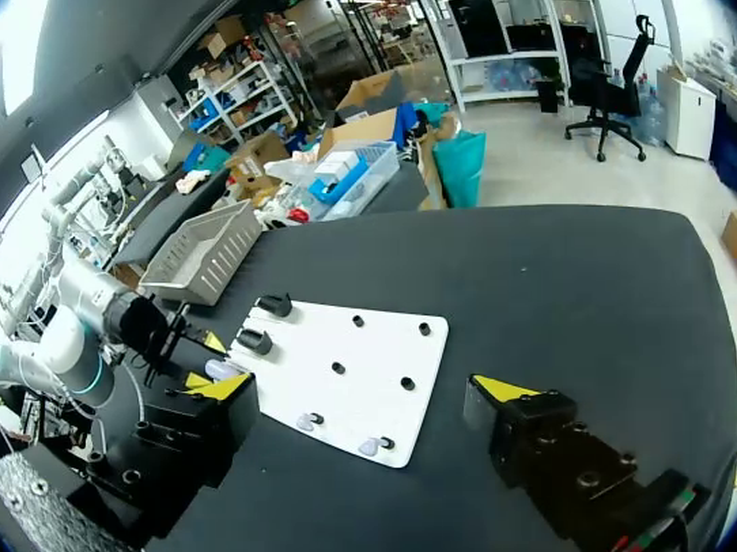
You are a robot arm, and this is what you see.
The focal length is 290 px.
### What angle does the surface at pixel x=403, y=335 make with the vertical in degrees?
88 deg

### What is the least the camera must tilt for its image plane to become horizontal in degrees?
47 deg

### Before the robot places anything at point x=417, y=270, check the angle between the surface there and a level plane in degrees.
0 deg

